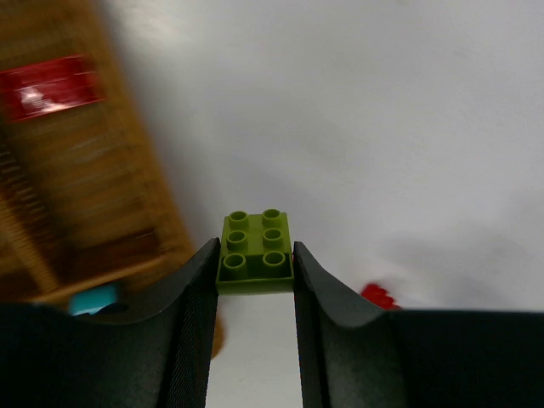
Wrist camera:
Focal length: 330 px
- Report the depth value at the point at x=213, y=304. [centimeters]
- approx. 13.0 centimeters
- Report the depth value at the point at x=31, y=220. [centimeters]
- approx. 25.5 centimeters
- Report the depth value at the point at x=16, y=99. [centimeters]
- approx. 22.4 centimeters
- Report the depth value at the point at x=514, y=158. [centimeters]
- approx. 37.9 centimeters
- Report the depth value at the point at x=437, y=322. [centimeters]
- approx. 3.3 centimeters
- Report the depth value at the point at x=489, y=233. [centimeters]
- approx. 41.8 centimeters
